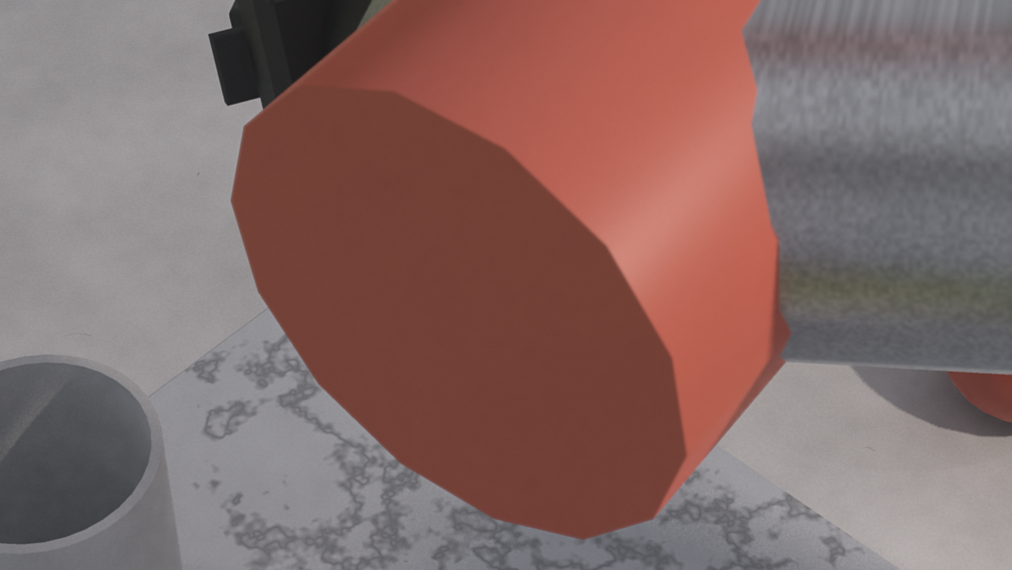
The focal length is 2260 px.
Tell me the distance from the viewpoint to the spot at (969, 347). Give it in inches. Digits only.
15.6
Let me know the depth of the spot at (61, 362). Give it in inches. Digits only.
24.9
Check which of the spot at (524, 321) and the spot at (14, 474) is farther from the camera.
spot at (14, 474)
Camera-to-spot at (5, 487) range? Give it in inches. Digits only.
26.1
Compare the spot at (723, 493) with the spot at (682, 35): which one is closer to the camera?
spot at (682, 35)
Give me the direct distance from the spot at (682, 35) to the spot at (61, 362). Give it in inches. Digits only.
11.6
